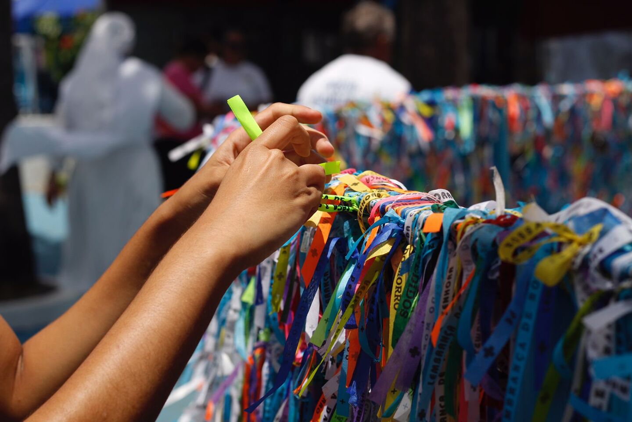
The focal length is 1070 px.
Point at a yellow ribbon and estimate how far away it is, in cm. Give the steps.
Pixel: (550, 263)
Edge pixels: (498, 252), (597, 237)
Size in pixels = √((597 - 498)² + (252 - 237)²) = 100 px
True size ≈ 11.0 cm
Depth = focal length × true size / size in pixels = 1070 × 11.0 / 100 = 117.7 cm
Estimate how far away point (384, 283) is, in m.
1.408
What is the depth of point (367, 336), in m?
1.433
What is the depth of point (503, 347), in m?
1.255
